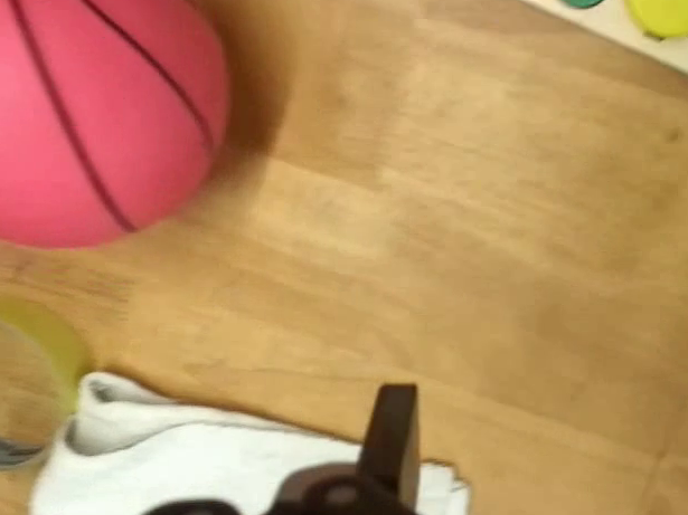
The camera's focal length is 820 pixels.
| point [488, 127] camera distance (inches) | 13.6 |
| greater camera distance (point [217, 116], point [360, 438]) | point [360, 438] |
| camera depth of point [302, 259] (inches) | 15.2 |
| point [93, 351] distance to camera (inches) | 16.9 |
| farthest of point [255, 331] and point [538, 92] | point [255, 331] |
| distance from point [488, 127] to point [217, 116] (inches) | 4.3 |
